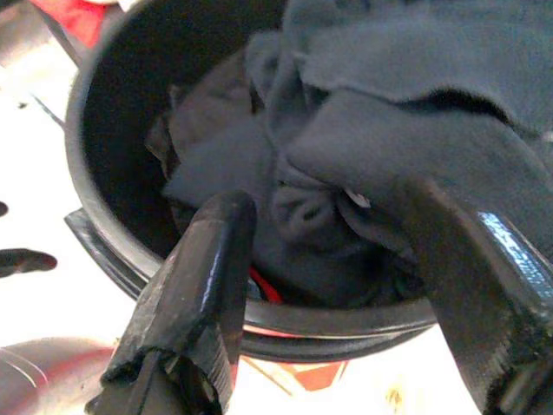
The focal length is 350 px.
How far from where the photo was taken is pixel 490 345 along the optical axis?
63mm

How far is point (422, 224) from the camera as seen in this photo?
89 millimetres

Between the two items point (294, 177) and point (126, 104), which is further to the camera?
point (126, 104)

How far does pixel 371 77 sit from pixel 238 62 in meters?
0.210

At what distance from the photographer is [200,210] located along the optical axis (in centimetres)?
8.0

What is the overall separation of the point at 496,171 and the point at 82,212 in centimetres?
18.7

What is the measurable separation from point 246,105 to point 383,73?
0.591ft

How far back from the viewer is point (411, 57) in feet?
0.436

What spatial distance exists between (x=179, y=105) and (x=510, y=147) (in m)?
0.263

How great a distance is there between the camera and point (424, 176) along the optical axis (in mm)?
92

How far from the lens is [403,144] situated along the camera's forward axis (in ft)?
0.393

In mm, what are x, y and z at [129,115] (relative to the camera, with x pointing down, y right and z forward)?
(-70, -111, 263)

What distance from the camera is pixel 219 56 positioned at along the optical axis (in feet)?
1.043

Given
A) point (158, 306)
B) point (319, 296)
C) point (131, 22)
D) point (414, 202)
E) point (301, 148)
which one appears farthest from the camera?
point (131, 22)

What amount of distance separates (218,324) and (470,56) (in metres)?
0.127

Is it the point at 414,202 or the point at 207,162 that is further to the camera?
the point at 207,162

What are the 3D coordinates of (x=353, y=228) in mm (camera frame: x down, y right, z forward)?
(10, 36, 161)

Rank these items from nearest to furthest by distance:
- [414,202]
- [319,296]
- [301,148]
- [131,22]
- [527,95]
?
[414,202], [527,95], [301,148], [319,296], [131,22]

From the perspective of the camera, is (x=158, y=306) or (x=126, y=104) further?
(x=126, y=104)

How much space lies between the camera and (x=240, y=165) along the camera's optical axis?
239 millimetres

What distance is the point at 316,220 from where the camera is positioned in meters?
0.175

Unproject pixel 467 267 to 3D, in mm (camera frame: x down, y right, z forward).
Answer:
(12, 38, 69)

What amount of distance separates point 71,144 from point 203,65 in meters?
0.155
